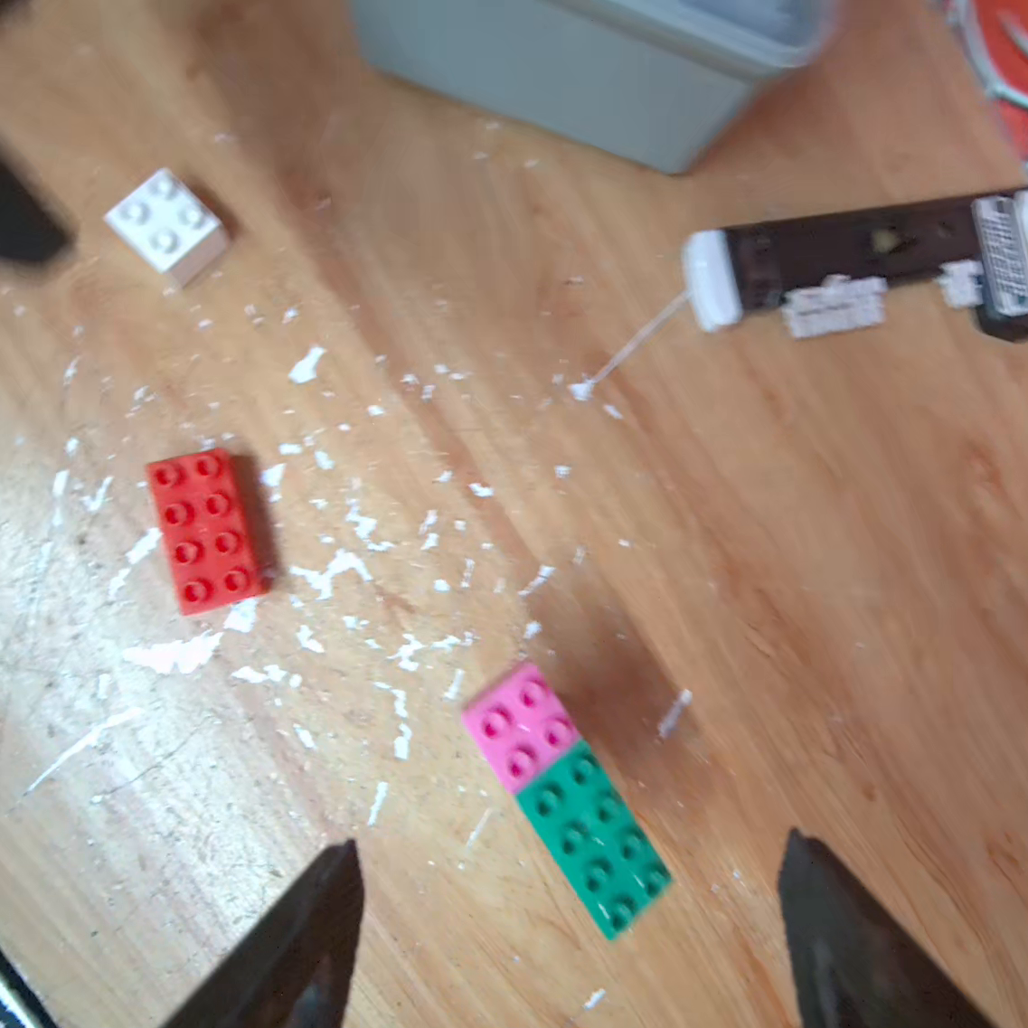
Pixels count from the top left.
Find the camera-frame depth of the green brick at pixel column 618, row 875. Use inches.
8.7 inches.

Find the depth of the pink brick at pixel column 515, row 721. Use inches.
8.5 inches.

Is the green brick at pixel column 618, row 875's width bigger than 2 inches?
No.

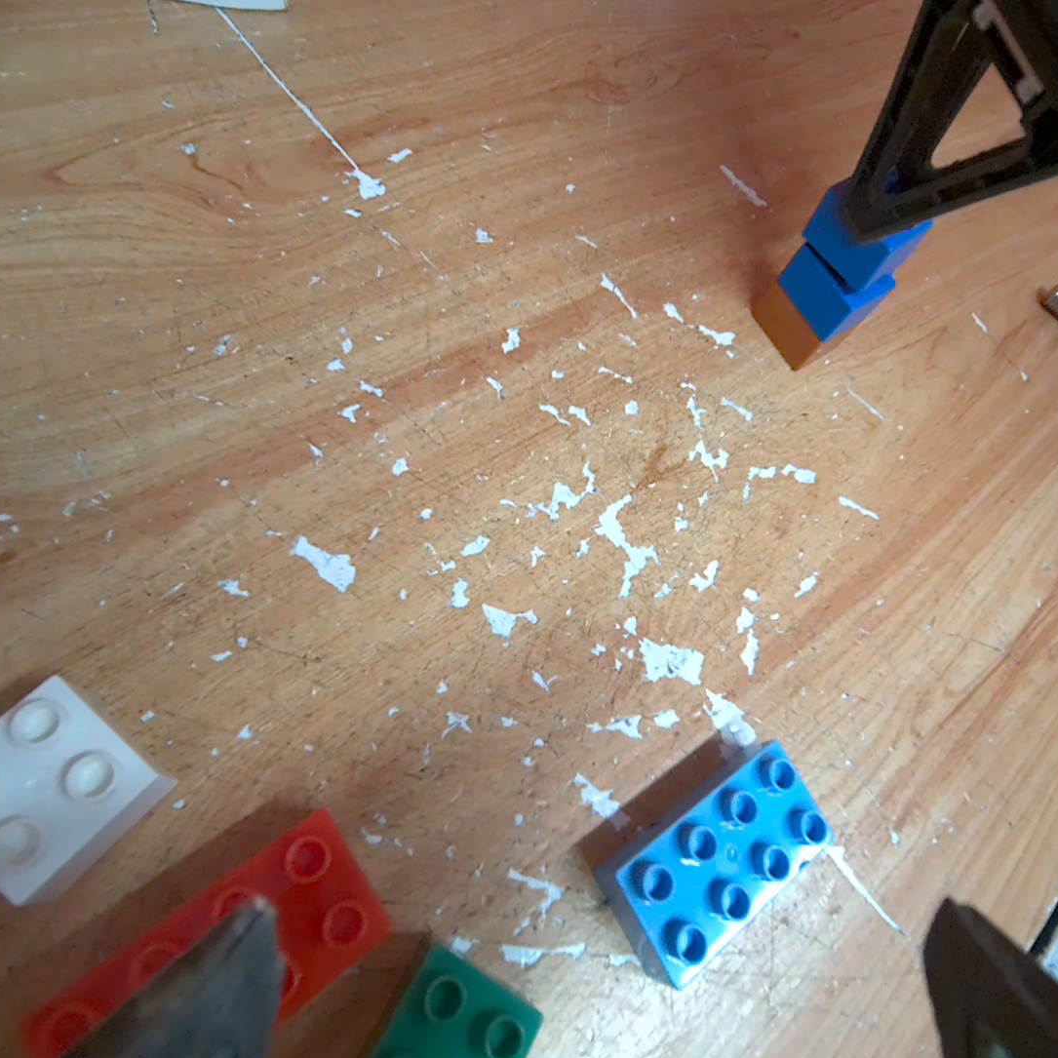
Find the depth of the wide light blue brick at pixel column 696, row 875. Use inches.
7.0 inches.

